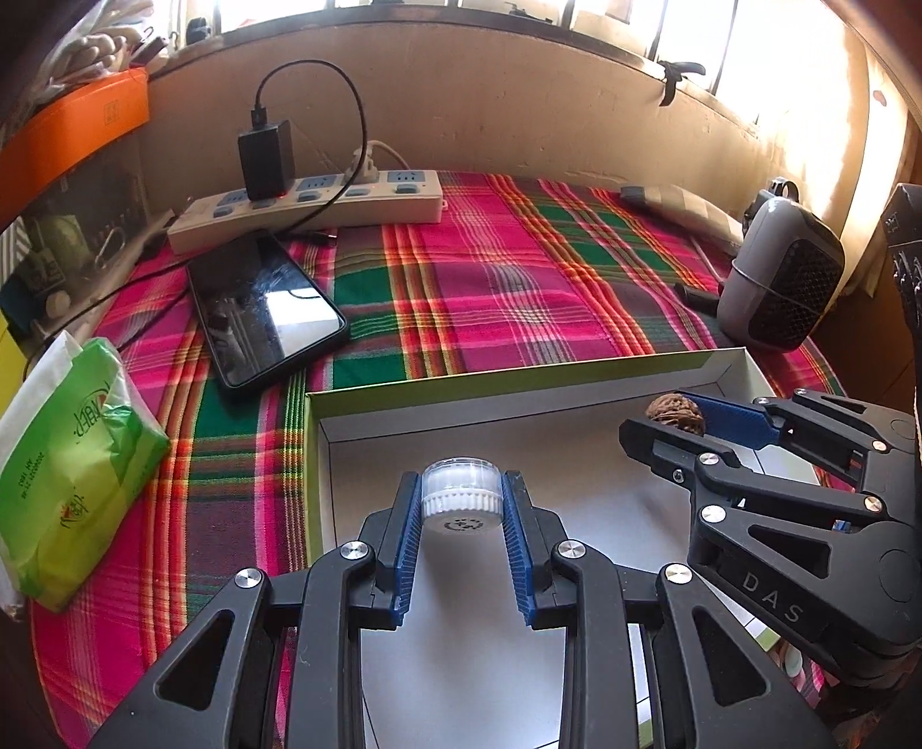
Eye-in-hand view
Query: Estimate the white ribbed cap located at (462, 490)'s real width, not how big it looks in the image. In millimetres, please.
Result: A gripper closing on the white ribbed cap located at (462, 490) needs an opening of about 24 millimetres.
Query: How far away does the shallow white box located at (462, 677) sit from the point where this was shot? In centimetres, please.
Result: The shallow white box located at (462, 677) lies at roughly 9.5 centimetres from the camera.
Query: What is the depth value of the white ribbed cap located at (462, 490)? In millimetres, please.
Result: The distance between the lens and the white ribbed cap located at (462, 490) is 104 millimetres.
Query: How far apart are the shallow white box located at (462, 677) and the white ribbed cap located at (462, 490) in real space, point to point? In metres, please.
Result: Straight-line distance, the shallow white box located at (462, 677) to the white ribbed cap located at (462, 490): 0.071 metres.
